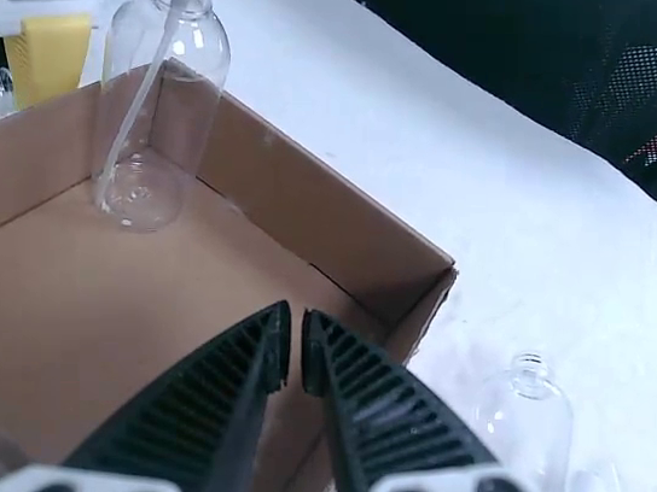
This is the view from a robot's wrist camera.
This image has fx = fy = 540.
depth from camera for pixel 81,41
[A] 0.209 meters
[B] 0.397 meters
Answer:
[A]
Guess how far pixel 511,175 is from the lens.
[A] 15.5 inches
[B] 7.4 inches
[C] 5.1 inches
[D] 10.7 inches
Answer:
[A]
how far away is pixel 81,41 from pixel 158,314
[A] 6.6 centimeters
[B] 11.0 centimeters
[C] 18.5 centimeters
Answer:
[B]
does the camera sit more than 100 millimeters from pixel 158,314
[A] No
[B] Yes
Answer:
[B]
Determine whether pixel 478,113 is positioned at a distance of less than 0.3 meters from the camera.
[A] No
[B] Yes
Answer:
[A]
